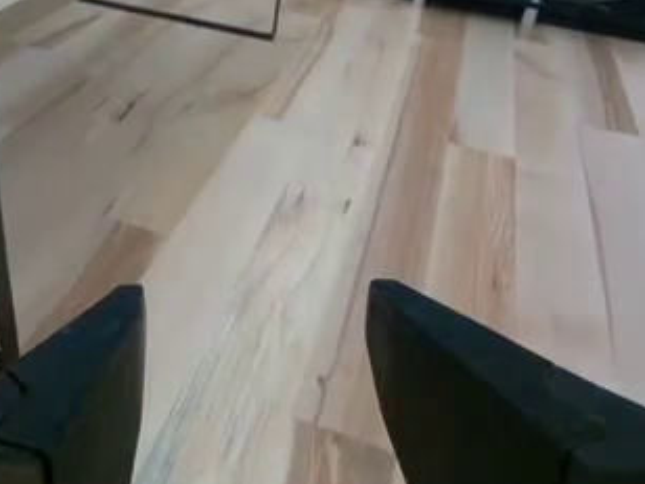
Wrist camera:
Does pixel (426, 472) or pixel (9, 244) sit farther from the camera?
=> Pixel (9, 244) is the farther one.
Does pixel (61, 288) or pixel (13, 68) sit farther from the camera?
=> Pixel (13, 68) is the farther one.
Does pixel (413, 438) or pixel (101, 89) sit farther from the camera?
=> Pixel (101, 89) is the farther one.
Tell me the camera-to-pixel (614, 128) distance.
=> 54 cm from the camera.
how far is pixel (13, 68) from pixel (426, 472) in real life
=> Looks like 48 cm.
